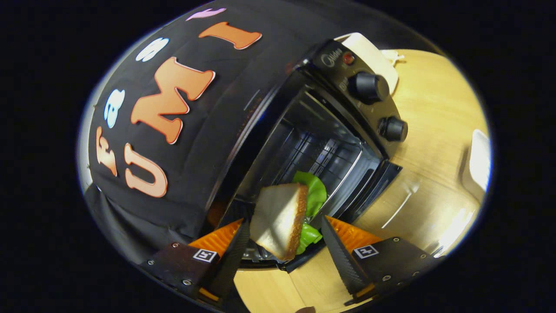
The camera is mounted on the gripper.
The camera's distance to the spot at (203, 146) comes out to 50.6 cm.
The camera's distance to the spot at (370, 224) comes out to 14.8 cm.
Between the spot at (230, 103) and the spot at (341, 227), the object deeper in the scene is the spot at (230, 103).
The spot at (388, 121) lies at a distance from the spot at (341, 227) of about 13.0 cm.
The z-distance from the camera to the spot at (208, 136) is 49.5 cm.
